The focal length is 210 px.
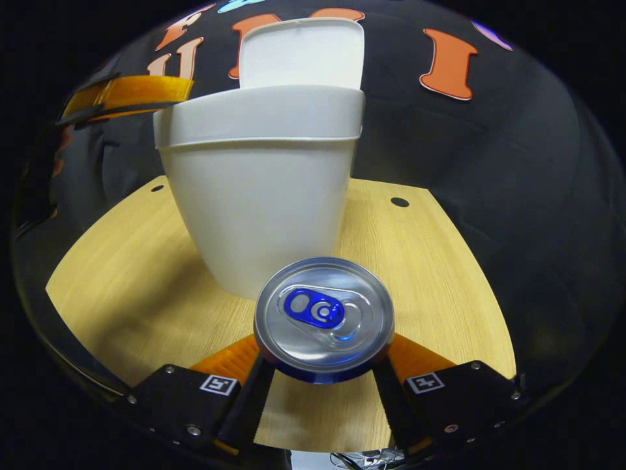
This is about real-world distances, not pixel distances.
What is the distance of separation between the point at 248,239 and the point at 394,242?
0.281 metres

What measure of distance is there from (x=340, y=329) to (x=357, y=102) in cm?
16.4

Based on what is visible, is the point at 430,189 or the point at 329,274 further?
the point at 430,189

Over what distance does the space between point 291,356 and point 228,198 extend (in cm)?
13.7

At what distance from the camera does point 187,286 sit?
0.259 metres

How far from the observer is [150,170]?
631mm

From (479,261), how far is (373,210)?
1.861ft

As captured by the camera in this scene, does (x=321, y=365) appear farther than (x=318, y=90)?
No

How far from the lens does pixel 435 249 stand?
14.00 inches

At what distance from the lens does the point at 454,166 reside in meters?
0.501

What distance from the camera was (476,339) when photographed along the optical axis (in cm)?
19.6

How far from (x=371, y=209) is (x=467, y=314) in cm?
33.0

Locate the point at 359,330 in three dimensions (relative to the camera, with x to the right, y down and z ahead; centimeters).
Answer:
(2.1, 5.0, 8.6)

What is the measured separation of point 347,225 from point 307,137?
30.7 cm

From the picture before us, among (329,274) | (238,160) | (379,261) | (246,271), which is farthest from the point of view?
(379,261)

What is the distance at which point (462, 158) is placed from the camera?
472mm

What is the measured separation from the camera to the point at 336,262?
0.345 feet

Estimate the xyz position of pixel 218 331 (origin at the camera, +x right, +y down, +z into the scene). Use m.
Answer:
(-0.115, 0.129, 0.206)

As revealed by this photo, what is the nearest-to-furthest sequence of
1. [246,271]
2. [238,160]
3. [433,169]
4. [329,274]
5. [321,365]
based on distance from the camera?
[321,365] < [329,274] < [238,160] < [246,271] < [433,169]

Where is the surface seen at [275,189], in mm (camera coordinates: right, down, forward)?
(-28, -39, 153)

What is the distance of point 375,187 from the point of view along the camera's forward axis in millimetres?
579

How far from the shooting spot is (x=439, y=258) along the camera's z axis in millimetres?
335
